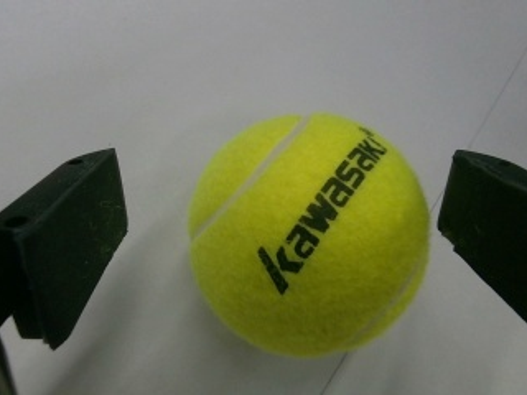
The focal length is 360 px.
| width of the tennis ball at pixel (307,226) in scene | 2in |
